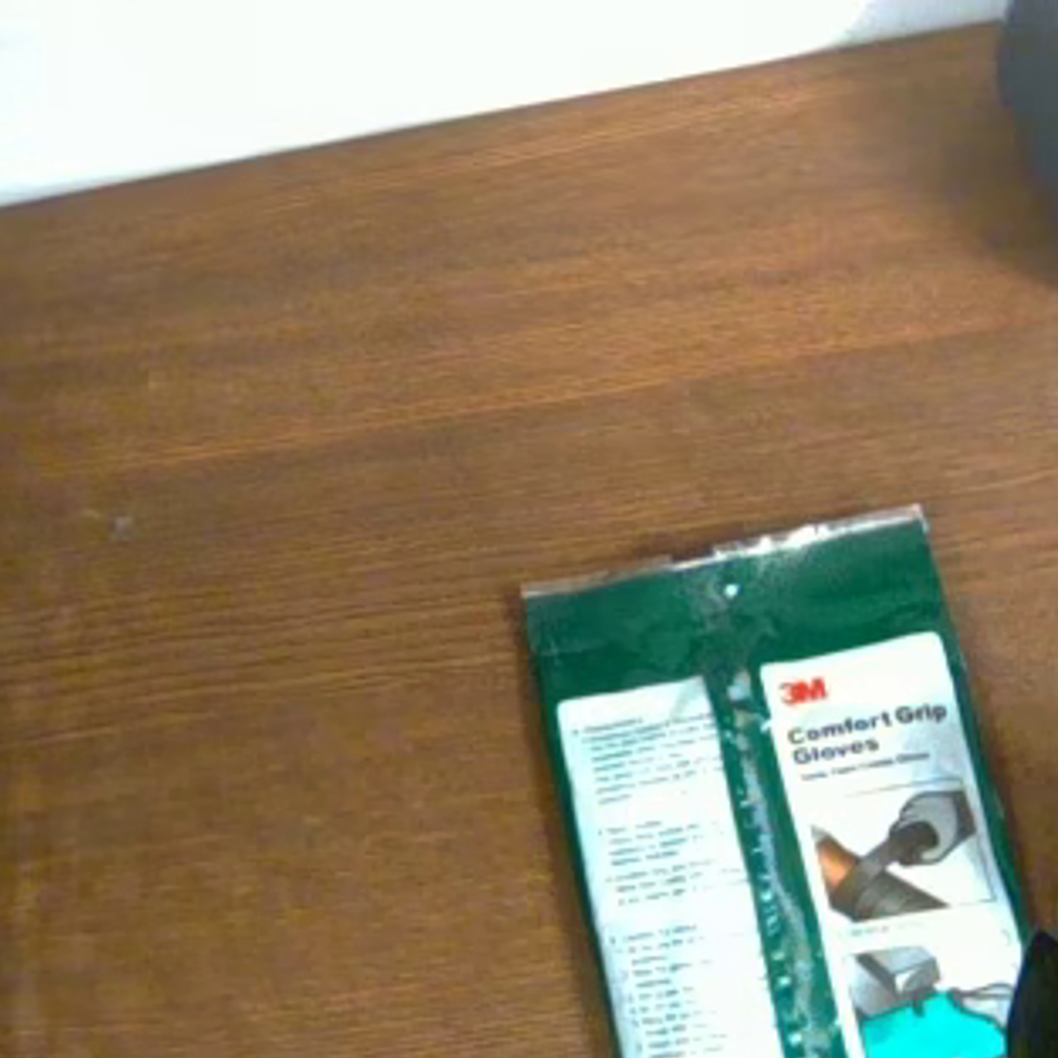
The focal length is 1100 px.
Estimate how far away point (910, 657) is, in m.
0.367
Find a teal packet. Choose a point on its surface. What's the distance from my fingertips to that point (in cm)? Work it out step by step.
Where the fingertips would meet: pixel (465, 999), depth ≈ 9.5 cm
Teal packet: pixel (799, 890), depth ≈ 34.6 cm
Ahead = object depth - fingertip depth = 34.6 - 9.5 = 25.1 cm
Right of the fingertips ≈ 10.3 cm
Down from the fingertips ≈ 5.5 cm
Straight-line distance = √(ahead² + right² + down²) = √(25.1² + 10.3² + 5.5²) = 27.7 cm
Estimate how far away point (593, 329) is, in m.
0.439
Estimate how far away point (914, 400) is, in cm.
41.3
